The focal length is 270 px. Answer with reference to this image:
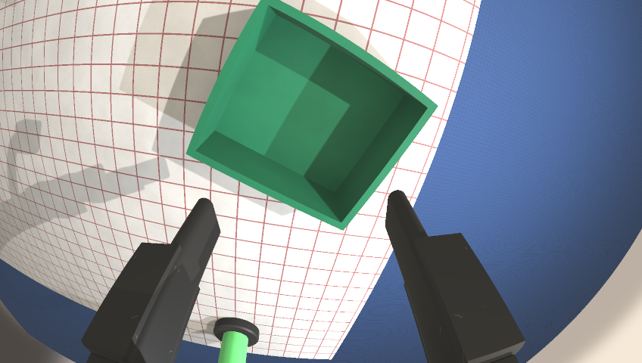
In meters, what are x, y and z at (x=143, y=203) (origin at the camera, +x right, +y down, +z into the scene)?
(-0.242, 0.029, 0.310)

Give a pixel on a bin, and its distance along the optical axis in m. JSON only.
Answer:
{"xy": [307, 116], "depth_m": 0.270}

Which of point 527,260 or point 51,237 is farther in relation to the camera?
point 527,260

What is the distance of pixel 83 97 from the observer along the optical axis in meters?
0.234

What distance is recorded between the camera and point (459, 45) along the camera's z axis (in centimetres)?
24.1

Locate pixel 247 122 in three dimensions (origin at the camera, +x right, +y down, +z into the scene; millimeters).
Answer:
(-76, -62, 268)

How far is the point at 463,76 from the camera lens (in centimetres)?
84.1

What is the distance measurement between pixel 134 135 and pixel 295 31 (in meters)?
0.222

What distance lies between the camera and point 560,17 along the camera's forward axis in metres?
0.693

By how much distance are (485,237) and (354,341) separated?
110.7 centimetres

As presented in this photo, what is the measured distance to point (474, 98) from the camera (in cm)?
88.3

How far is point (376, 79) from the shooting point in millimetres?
255

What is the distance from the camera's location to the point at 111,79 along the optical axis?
0.754 feet

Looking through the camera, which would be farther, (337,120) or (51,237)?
(51,237)

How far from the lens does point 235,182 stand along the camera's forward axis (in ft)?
0.998

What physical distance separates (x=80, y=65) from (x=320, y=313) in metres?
0.527

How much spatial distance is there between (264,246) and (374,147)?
0.649ft

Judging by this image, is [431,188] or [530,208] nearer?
[431,188]
